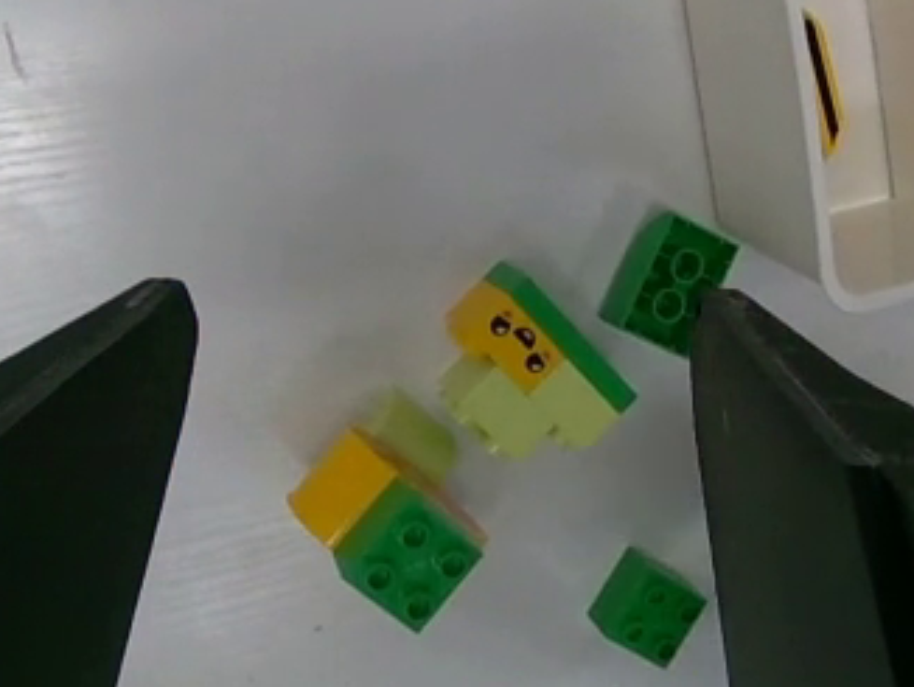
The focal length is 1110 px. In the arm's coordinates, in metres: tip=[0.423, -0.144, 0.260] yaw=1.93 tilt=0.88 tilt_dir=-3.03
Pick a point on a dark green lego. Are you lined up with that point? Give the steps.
Dark green lego: at (646, 609)
Spot straight below the gripper: (254, 204)
Error right in the image ≈ 0.147 m
Error up in the image ≈ -0.155 m
Image right, in the arm's axes = (cos(yaw), sin(yaw)) = (cos(1.93), sin(1.93)) = (-0.352, 0.936)
Image up, in the arm's axes = (-sin(yaw), cos(yaw)) = (-0.936, -0.352)
Move = error right × image right + error up × image up = 0.147 × (-0.352, 0.936) + (-0.155) × (-0.936, -0.352) = (0.093, 0.192) m
New position = tip + move = (0.423, -0.144) + (0.093, 0.192) = (0.516, 0.048) m
Distance to move = √(0.093² + 0.192²) = 0.213 m
Lined up (within 0.02 m)? 0.213 ≥ 0.02, so no
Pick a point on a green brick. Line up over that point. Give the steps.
Green brick: at (407, 556)
Spot straight below the gripper: (254, 204)
Error right in the image ≈ 0.040 m
Error up in the image ≈ -0.102 m
Image right, in the arm's axes = (cos(yaw), sin(yaw)) = (cos(1.93), sin(1.93)) = (-0.352, 0.936)
Image up, in the arm's axes = (-sin(yaw), cos(yaw)) = (-0.936, -0.352)
Move = error right × image right + error up × image up = 0.040 × (-0.352, 0.936) + (-0.102) × (-0.936, -0.352) = (0.081, 0.073) m
New position = tip + move = (0.423, -0.144) + (0.081, 0.073) = (0.504, -0.071) m
Distance to move = √(0.081² + 0.073²) = 0.109 m
Lined up before the move (within 0.02 m)? 0.109 ≥ 0.02, so no
